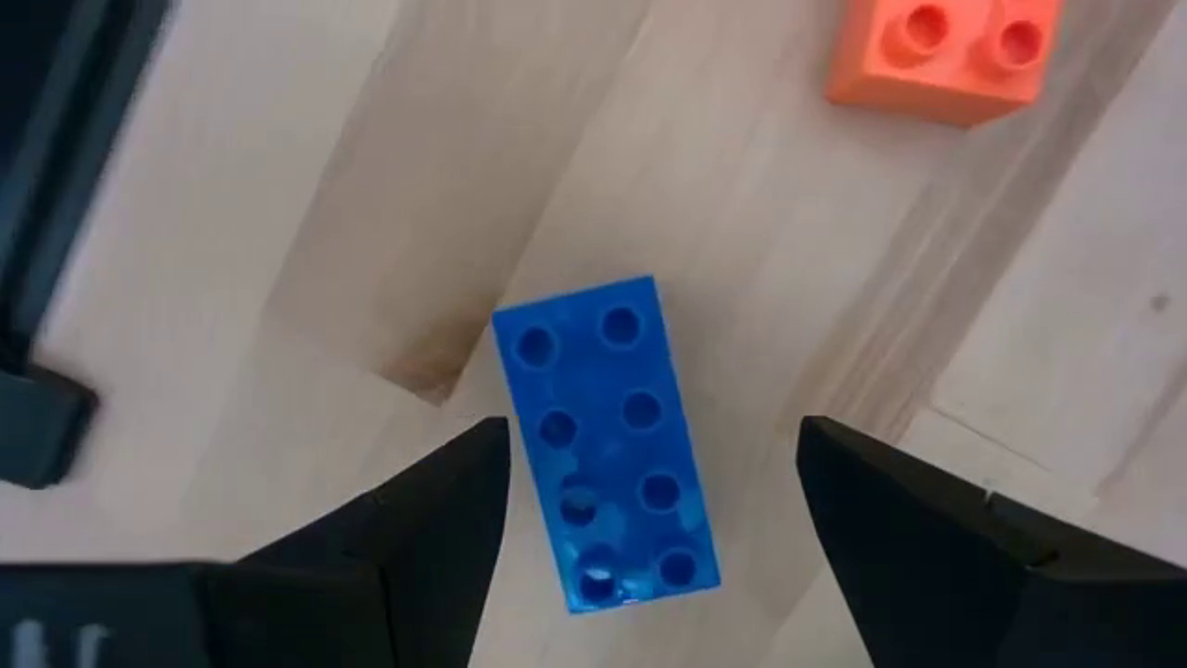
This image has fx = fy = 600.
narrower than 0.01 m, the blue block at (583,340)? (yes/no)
No.
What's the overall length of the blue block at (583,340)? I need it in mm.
It's about 61 mm long.
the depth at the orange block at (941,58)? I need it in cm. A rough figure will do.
Somewhere near 11 cm.
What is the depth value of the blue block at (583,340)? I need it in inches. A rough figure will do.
Maybe 5 in.
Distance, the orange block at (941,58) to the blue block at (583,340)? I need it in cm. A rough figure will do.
Best guess: 8 cm.
